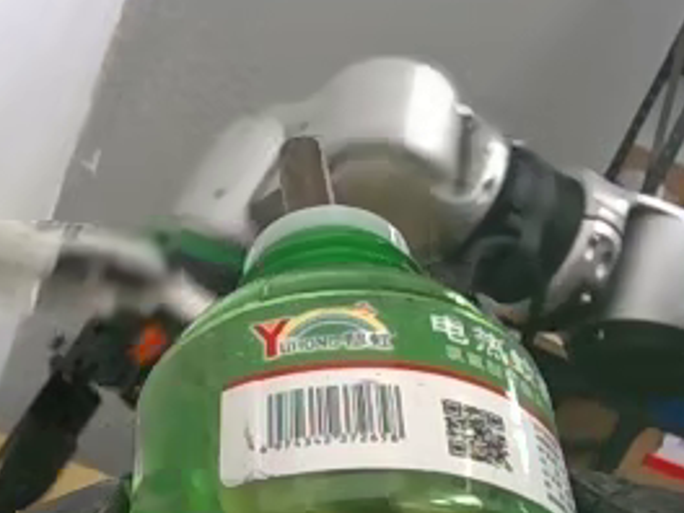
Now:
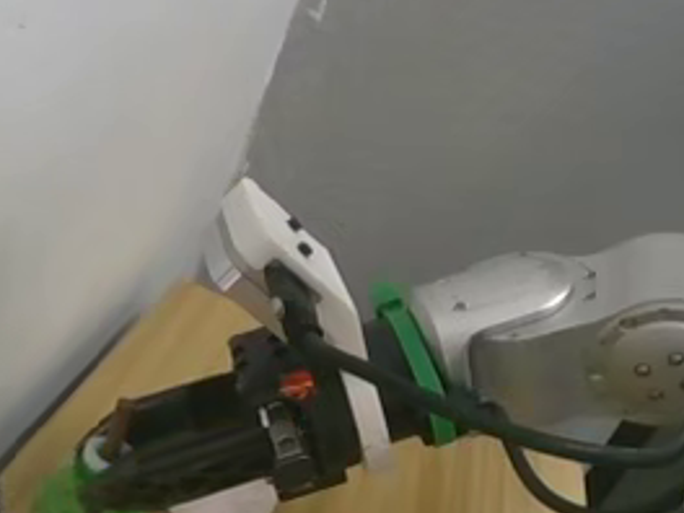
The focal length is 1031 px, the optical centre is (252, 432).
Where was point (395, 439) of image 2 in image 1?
moved
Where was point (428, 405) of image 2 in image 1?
moved
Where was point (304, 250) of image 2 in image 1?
moved
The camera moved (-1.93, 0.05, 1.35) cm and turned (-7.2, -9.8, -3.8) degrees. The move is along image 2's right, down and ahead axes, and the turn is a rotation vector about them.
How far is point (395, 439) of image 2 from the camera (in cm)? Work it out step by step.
Same point in image 1: it moved, so can't triangulate
Depth: about 37.4 cm
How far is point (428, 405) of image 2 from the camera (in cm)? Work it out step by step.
Same point in image 1: it moved, so can't triangulate
Depth: about 35.0 cm
